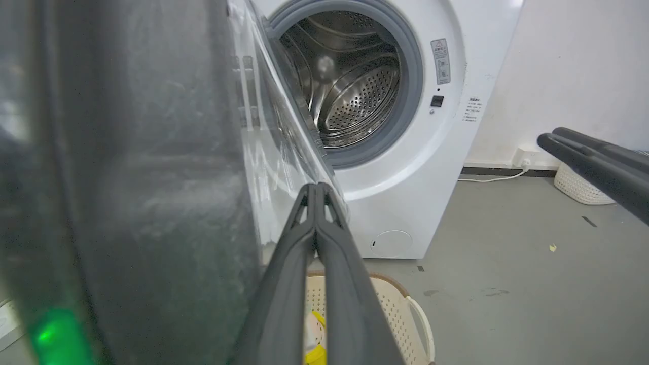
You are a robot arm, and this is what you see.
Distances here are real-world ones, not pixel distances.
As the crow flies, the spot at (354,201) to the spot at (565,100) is 113.0 centimeters.
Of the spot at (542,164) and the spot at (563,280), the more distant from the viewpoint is the spot at (542,164).
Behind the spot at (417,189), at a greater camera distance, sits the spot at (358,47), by 17.4 centimeters.
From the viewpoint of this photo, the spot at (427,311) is 61.9 centimeters away.
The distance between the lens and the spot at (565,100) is 100.8 centimeters.
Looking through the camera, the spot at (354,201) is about 59.4 centimeters away.
